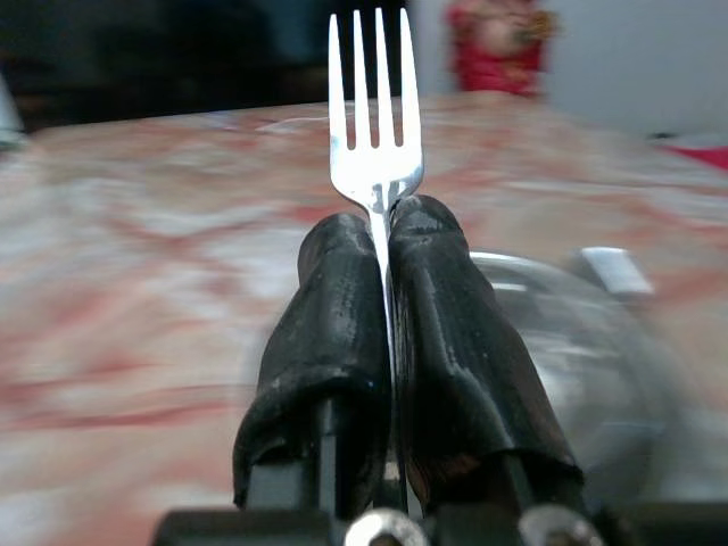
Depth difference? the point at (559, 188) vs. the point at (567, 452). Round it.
It's 0.45 m deeper.
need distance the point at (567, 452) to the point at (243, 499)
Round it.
About 0.05 m.
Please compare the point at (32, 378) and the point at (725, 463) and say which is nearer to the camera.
That's the point at (725, 463).
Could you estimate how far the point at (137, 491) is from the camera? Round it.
About 0.21 m from the camera.
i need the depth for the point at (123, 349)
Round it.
The point at (123, 349) sits about 0.29 m away.
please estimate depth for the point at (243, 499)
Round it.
0.07 m from the camera.
